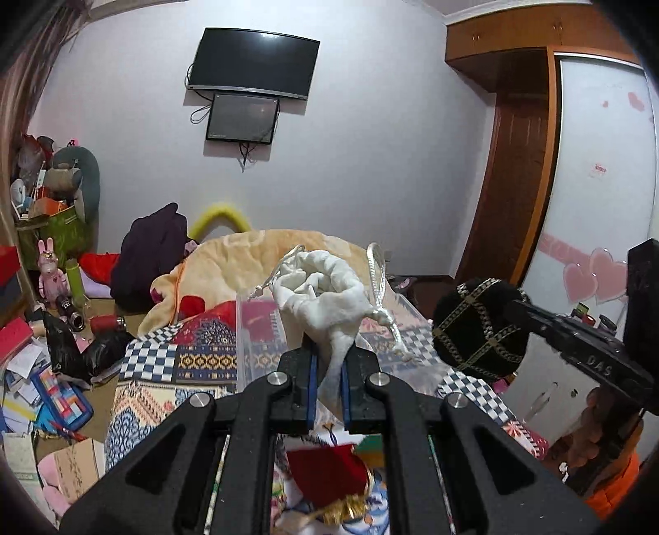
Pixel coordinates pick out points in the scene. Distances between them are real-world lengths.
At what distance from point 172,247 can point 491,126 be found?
2.666 meters

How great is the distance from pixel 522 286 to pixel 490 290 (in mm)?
1368

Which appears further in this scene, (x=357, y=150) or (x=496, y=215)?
(x=496, y=215)

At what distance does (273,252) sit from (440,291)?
1.864 metres

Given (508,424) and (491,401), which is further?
(491,401)

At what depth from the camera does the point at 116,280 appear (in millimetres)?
598

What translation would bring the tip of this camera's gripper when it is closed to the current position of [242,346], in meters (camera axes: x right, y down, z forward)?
(-0.090, 0.048, 0.111)

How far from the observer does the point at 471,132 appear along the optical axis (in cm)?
182.0

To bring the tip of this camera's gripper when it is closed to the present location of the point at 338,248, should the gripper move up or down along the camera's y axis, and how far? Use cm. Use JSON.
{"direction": "up", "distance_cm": 10.1}

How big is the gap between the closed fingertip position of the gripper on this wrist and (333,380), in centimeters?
3.4

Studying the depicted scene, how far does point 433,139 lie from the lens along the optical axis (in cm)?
173.1

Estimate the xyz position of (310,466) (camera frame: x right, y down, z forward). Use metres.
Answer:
(-0.018, 0.184, 0.178)

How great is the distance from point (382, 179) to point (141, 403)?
6.010 feet

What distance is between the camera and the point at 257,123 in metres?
1.242

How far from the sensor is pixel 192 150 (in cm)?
123.3

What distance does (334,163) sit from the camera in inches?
62.07

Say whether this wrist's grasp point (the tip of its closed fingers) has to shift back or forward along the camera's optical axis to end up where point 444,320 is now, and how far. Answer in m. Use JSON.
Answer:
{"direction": "forward", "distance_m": 0.079}

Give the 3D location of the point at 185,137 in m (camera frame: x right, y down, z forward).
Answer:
(-0.858, -0.763, 1.178)

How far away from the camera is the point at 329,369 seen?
100 mm

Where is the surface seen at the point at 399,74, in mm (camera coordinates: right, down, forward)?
(509, -1404, 1410)

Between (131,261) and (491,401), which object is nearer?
(491,401)

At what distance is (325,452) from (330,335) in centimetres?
17.9

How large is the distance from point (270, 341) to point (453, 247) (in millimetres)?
2375

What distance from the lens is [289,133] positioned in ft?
4.580

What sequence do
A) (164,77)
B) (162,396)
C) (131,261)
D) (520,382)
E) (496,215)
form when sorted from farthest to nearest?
1. (496,215)
2. (164,77)
3. (520,382)
4. (131,261)
5. (162,396)

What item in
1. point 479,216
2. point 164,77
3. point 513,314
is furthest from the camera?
point 479,216

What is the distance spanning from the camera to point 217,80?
1.041 m
